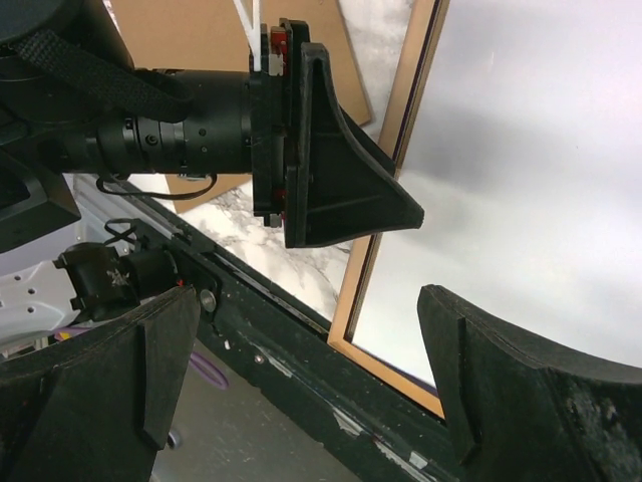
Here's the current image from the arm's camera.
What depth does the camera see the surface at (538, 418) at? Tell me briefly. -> The estimated depth of the surface at (538, 418) from the camera is 68mm.
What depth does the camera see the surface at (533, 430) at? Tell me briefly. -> The estimated depth of the surface at (533, 430) from the camera is 70mm.
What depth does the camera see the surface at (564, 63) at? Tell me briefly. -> The estimated depth of the surface at (564, 63) from the camera is 240mm.
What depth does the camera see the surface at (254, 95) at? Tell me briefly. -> The estimated depth of the surface at (254, 95) from the camera is 181mm.
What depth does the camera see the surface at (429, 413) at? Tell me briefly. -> The estimated depth of the surface at (429, 413) from the camera is 355mm.
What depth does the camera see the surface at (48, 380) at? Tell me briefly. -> The estimated depth of the surface at (48, 380) from the camera is 68mm.
